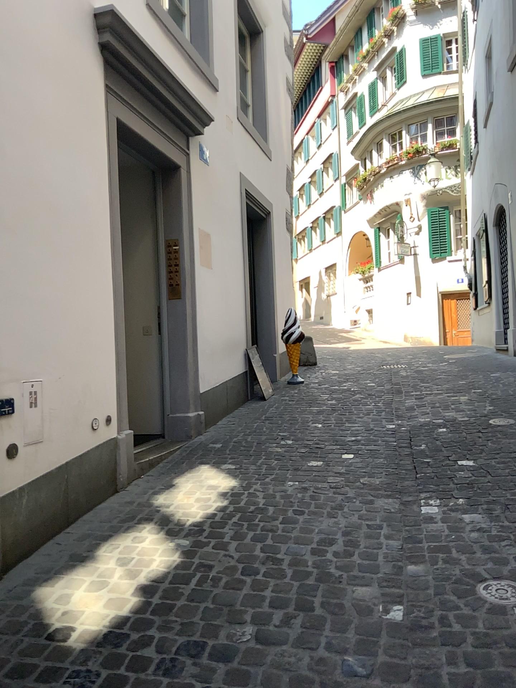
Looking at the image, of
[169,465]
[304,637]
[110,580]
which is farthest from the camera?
[169,465]

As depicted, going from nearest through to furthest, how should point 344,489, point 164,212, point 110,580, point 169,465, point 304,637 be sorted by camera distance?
point 304,637, point 110,580, point 344,489, point 169,465, point 164,212

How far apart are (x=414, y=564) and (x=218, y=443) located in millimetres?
2299

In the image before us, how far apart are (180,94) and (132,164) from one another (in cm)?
68

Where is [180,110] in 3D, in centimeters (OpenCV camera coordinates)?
(-64, -188, 464)

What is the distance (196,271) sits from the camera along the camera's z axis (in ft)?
16.3

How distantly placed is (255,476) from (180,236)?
2.23m

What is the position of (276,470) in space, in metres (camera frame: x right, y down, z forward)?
(0.12, 0.84, 3.74)

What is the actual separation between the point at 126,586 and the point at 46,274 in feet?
5.06

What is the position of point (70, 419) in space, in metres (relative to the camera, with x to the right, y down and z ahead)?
(-1.02, 0.42, 3.09)

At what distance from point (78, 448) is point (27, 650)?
1284 mm

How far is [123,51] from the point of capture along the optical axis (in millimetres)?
3717

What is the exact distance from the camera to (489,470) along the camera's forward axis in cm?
344

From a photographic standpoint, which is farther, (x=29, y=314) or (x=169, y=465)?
(x=169, y=465)

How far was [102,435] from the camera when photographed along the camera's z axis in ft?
11.2

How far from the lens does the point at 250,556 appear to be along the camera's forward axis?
2.56 meters

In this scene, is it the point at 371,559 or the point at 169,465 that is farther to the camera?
the point at 169,465

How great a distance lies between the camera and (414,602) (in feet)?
7.11

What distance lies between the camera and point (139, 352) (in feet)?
16.3

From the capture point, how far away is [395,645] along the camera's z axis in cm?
192

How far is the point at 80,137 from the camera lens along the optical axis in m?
3.29

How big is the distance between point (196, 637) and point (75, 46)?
3.09 metres

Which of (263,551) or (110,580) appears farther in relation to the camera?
(263,551)
